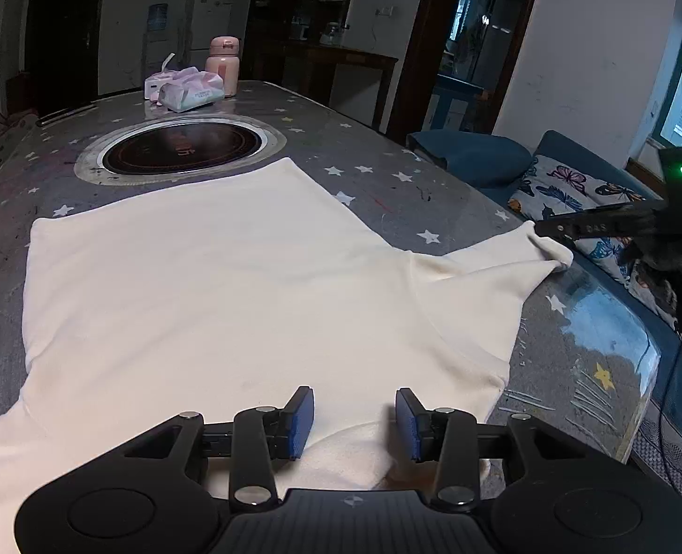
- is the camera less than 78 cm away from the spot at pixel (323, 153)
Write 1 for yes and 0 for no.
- 1
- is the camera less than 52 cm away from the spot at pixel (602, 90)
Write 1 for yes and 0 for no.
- 0
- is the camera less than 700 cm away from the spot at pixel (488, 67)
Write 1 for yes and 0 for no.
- 1
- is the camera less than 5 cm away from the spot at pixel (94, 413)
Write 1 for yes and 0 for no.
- 0
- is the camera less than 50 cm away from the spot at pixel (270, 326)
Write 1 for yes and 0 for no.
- 1
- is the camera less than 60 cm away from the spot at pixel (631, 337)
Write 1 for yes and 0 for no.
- 1
